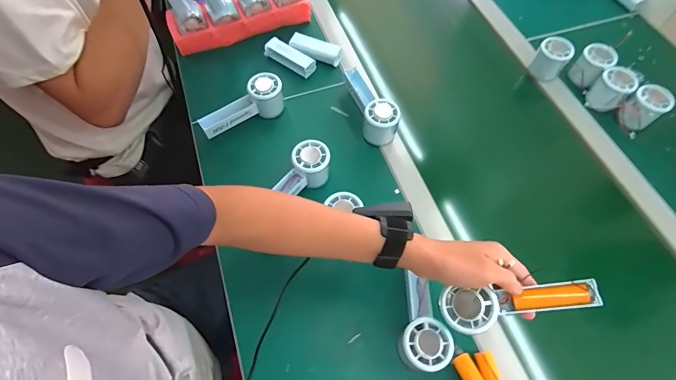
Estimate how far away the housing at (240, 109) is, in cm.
62.7
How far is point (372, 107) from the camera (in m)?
0.595
